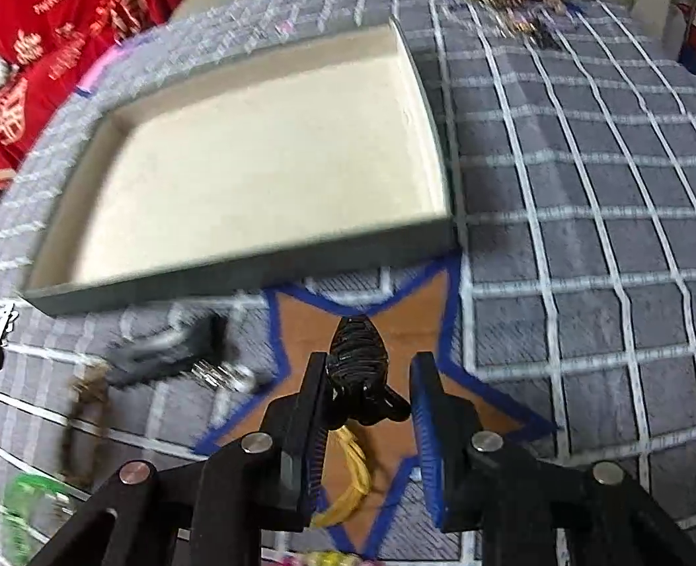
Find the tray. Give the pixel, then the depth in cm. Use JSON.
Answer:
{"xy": [248, 276], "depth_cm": 20.4}

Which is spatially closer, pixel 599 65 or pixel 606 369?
pixel 606 369

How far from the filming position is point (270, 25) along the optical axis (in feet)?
1.291

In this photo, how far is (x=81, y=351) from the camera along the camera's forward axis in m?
0.227

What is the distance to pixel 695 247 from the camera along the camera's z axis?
16.6cm

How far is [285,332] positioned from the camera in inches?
7.92

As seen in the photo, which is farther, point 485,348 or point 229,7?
point 229,7

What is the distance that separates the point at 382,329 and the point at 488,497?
13.0 cm

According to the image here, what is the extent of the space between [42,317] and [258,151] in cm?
21.5

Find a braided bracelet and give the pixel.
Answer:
(82, 422)

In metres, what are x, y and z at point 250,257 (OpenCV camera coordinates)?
(-0.046, -0.012, 0.189)

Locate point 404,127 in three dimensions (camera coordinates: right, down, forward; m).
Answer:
(0.037, -0.102, 0.252)

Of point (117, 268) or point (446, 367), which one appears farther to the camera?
point (117, 268)

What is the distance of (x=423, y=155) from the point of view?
9.24 inches

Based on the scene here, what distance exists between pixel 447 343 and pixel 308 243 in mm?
77

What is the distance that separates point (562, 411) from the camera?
0.151 meters

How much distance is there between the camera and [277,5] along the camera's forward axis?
1.400 ft

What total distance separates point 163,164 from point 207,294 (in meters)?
0.143

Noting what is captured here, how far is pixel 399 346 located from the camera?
0.604 ft
